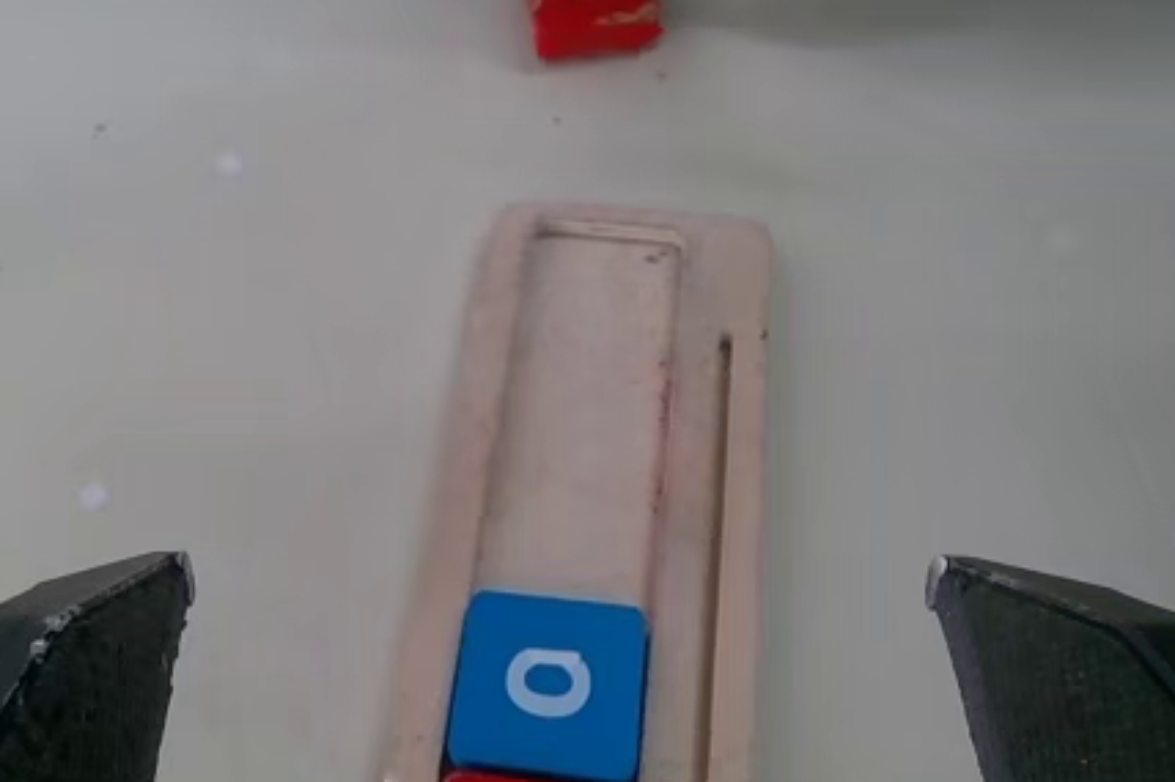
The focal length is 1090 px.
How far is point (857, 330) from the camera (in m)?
0.222
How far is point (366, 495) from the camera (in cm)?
21.1
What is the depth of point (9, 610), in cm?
8.0
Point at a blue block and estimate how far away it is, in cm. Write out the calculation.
Location: (553, 668)
Endpoints: (456, 678), (645, 698)
Apparent size = sqrt((645 - 456)**2 + (698 - 678)**2) = 190 px
True size ~ 3.2 cm
Depth = focal length * true size / apparent size = 1090 * 3.2 / 190 = 18.4 cm
